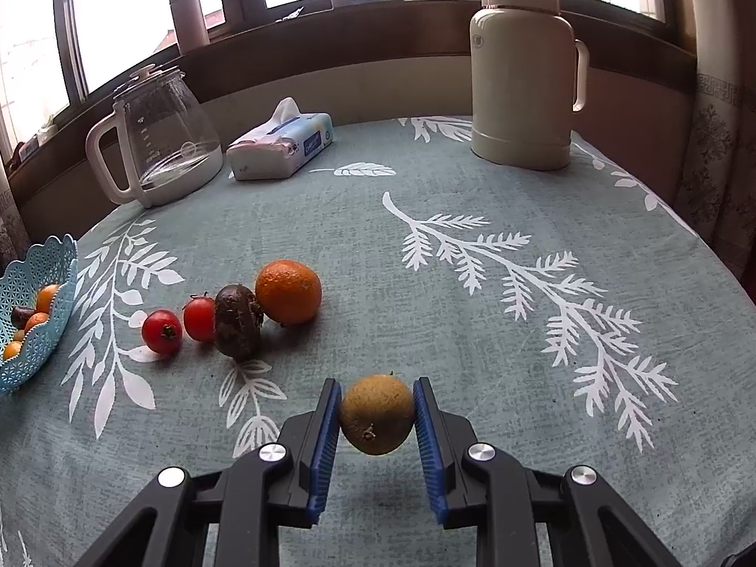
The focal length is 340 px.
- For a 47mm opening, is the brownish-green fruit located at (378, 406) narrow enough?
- yes
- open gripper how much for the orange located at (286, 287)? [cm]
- 3.8cm or so.
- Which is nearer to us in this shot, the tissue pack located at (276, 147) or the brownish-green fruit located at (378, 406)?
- The brownish-green fruit is closer.
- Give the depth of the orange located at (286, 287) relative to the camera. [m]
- 0.182m from the camera.
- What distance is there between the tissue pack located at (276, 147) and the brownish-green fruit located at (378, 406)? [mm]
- I get 344mm.
